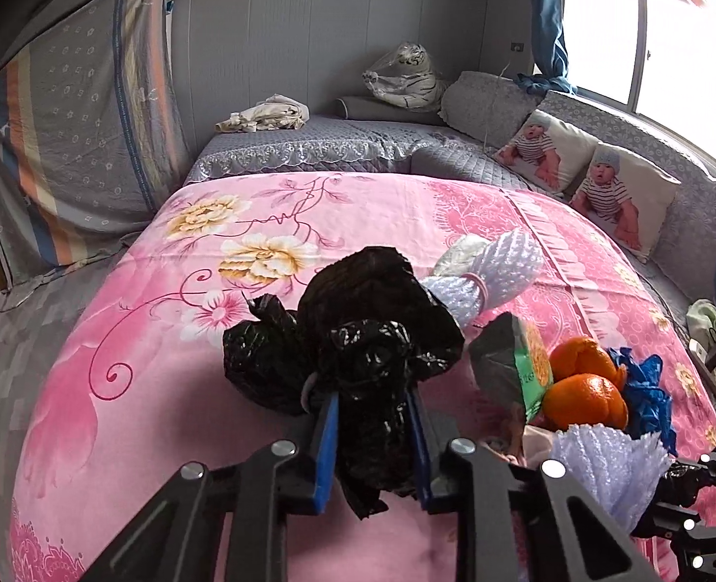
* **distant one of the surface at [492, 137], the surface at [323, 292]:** the surface at [492, 137]
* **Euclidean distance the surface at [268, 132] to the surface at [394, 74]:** 974 mm
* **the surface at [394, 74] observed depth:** 1612 mm
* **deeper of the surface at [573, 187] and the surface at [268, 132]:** the surface at [268, 132]
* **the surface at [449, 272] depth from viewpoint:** 195 mm
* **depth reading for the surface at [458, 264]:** 198 mm
